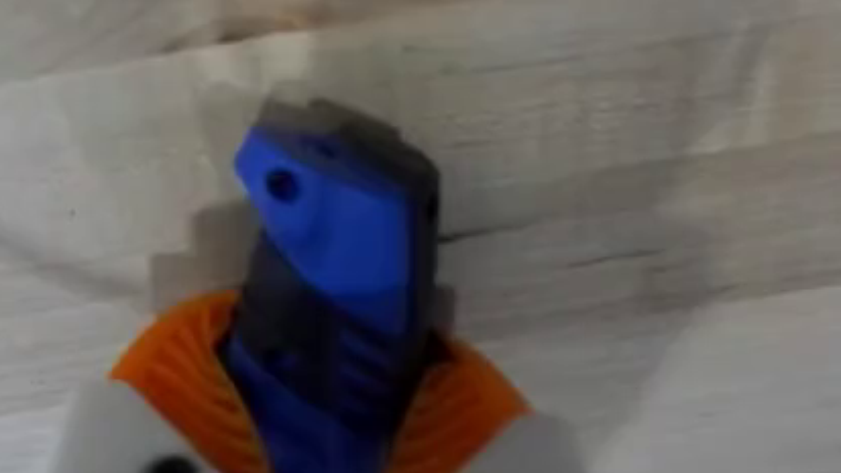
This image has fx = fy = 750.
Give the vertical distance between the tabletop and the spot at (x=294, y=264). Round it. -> Around 0.05 metres.
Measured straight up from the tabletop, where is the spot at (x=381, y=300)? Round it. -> Around 0.05 metres.
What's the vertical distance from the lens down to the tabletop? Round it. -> Around 0.17 metres.
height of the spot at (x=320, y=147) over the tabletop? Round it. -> Around 0.04 metres.
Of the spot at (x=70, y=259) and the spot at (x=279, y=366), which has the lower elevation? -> The spot at (x=70, y=259).
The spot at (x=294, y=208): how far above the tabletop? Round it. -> Around 0.04 metres.
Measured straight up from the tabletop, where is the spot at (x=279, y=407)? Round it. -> Around 0.06 metres.
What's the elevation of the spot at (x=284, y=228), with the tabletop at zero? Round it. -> Around 0.04 metres.
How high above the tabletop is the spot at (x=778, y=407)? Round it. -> Around 0.00 metres.
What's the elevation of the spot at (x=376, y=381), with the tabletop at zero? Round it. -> Around 0.06 metres.
